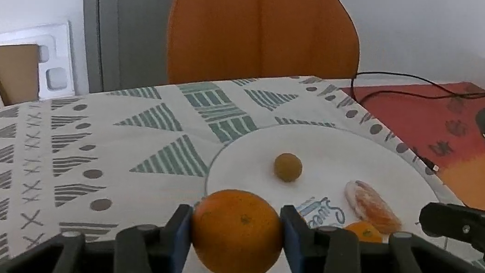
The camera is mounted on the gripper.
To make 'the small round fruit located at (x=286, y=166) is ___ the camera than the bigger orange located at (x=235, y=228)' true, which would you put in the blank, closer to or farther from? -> farther from
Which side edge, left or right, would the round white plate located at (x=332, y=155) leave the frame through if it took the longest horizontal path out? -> left
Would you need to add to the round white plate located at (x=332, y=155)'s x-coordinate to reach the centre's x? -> no
